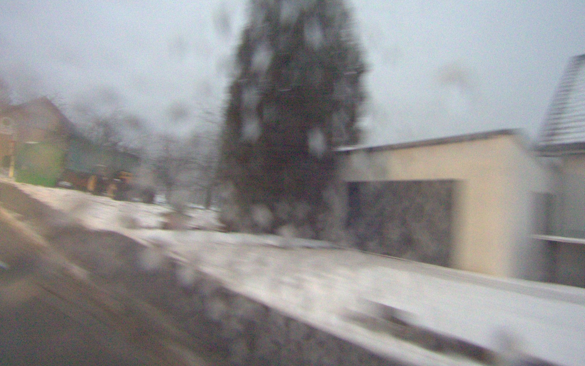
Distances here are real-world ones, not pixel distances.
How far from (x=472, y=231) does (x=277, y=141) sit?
535 centimetres

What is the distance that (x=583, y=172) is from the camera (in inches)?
324

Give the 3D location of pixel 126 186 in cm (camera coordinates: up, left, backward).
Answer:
(23, 781, -1402)

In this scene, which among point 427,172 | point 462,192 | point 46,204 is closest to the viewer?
point 462,192

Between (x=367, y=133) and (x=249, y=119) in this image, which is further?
(x=367, y=133)

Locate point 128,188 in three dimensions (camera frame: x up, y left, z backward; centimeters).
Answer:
(12, 767, -1396)

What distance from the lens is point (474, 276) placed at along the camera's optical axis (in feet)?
21.5

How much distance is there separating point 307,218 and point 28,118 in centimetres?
3219

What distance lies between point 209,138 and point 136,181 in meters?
4.04

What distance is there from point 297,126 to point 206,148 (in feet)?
26.6

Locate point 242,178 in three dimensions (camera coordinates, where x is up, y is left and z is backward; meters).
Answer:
(0.34, 1.47, -8.57)

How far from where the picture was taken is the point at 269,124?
8.44m

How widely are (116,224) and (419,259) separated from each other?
7.80 meters

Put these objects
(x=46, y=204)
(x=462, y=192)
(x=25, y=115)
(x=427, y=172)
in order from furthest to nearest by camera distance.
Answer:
(x=25, y=115), (x=46, y=204), (x=427, y=172), (x=462, y=192)

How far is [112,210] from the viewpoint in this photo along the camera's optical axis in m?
9.84

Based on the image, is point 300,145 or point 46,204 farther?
point 46,204

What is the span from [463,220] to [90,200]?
12331 millimetres

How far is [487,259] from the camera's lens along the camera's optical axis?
6634 millimetres

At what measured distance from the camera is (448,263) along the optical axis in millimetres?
7325

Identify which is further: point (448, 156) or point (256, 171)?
point (256, 171)

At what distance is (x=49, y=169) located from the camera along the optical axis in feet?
48.1

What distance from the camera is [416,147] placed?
8.20 m

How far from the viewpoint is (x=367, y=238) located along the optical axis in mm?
9477
